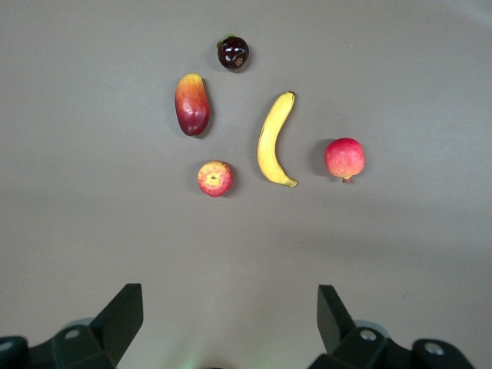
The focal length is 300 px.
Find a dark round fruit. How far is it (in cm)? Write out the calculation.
Position in the image: (233, 50)
Edges: (233, 35), (233, 69)
Apparent size = 69 - 35 = 34 px
Real size ~ 6.1 cm
Distance = focal length * real size / apparent size = 300 * 6.1 / 34 = 53.8 cm
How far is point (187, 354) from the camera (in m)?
0.71
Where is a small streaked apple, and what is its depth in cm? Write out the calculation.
Position in the image: (216, 177)
Edges: (197, 178), (233, 178)
Apparent size = 233 - 197 = 36 px
Real size ~ 7.0 cm
Distance = focal length * real size / apparent size = 300 * 7.0 / 36 = 58.3 cm
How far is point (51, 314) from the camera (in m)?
0.72
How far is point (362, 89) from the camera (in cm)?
60.0
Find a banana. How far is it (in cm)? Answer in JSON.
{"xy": [272, 171], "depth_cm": 60.2}
